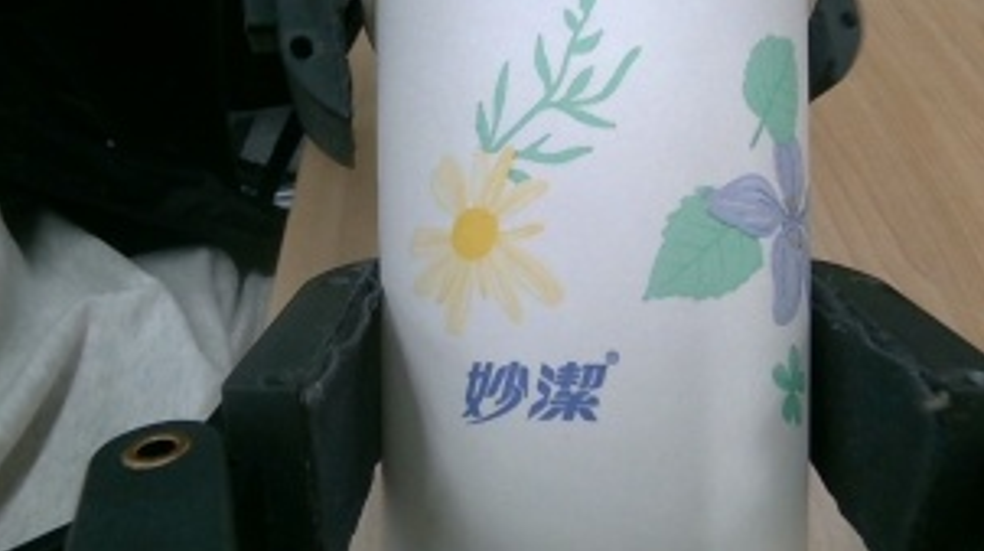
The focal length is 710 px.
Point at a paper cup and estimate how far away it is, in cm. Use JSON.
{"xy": [591, 4], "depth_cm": 7.3}
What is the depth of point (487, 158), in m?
0.074
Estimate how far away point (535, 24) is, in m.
0.074
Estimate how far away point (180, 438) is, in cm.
6.5
